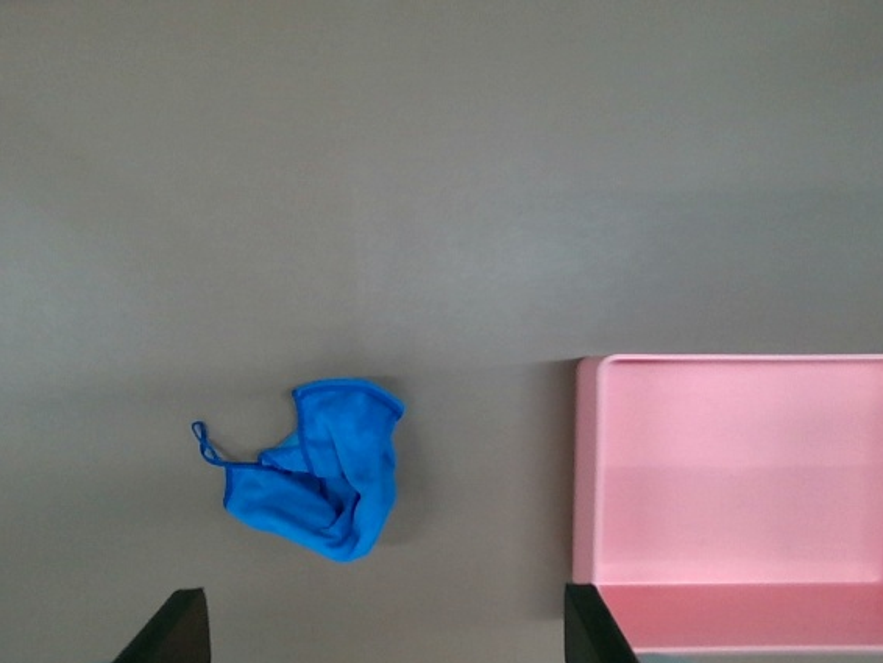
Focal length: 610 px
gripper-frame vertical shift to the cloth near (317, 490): down: 0.091 meters
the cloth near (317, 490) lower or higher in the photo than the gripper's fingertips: higher
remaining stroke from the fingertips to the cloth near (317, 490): 0.388 meters
